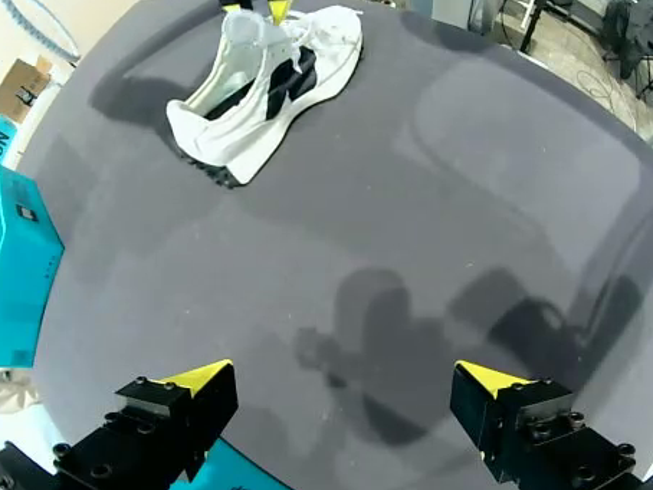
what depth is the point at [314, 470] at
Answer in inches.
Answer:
roughly 9.9 in
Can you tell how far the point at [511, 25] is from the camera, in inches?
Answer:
roughly 46.5 in
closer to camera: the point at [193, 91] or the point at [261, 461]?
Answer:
the point at [261, 461]
